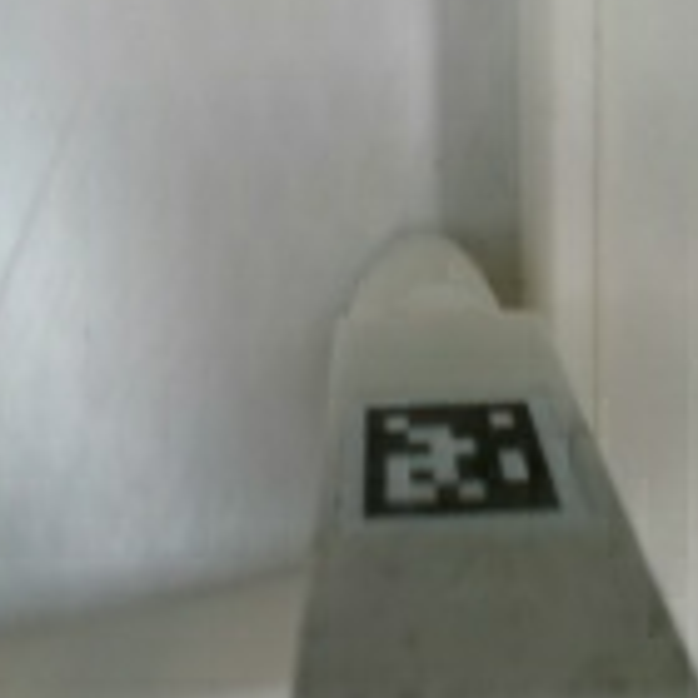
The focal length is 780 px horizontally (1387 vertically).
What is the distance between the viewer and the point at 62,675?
0.470 ft

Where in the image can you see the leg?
(476, 590)

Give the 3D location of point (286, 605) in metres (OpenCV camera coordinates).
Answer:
(-0.011, 0.027, 0.146)

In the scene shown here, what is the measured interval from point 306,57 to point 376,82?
0.01 meters

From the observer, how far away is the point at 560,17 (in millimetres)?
115

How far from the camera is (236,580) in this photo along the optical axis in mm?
155

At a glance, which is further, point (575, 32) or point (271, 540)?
point (271, 540)

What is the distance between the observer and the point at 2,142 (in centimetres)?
14.3

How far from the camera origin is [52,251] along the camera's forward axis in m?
0.14

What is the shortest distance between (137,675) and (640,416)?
8.9cm

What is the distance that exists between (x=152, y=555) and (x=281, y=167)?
4.9 cm

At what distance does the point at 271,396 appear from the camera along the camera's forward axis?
0.15 meters

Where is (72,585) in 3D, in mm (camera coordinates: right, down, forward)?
(-52, 25, 154)

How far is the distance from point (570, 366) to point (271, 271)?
5.5cm

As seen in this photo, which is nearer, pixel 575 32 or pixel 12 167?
pixel 575 32

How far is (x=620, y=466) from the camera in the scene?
0.12 metres

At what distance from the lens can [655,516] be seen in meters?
0.13
